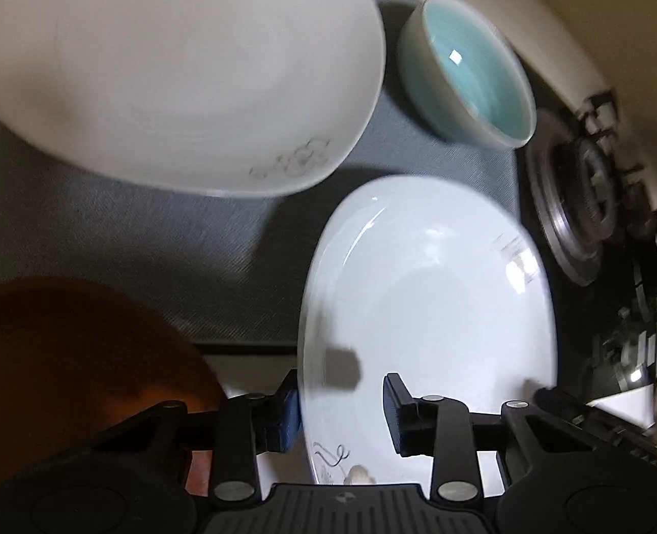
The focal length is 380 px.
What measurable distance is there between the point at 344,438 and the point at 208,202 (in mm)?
111

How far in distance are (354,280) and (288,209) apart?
43mm

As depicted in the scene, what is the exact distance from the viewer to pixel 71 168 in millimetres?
120

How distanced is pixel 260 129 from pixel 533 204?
247 mm

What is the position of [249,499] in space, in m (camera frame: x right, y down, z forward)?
(-0.014, 0.040, 0.057)

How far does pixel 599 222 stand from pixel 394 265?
0.879 feet

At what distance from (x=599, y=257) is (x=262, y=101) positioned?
407mm

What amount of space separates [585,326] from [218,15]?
411mm

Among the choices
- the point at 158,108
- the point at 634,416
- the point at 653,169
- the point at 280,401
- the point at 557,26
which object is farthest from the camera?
the point at 653,169

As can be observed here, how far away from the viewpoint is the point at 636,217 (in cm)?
44.1

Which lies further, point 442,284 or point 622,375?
point 622,375

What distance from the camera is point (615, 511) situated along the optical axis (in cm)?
4.0

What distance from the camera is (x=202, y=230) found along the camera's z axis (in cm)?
14.6

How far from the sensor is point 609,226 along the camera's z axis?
1.064 ft

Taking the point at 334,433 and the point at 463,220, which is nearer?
the point at 334,433

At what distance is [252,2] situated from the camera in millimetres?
160

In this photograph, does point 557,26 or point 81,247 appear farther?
point 557,26

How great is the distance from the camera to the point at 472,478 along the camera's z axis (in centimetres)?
6.1

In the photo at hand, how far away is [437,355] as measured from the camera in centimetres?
18.7

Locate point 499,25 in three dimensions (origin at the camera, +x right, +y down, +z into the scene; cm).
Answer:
(19.3, -28.7, 34.6)

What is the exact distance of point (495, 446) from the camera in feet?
0.279

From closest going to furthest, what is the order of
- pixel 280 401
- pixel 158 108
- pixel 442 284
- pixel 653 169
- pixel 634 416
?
pixel 280 401 → pixel 158 108 → pixel 442 284 → pixel 634 416 → pixel 653 169

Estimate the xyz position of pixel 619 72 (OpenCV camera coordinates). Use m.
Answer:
(0.445, -0.315, 0.405)
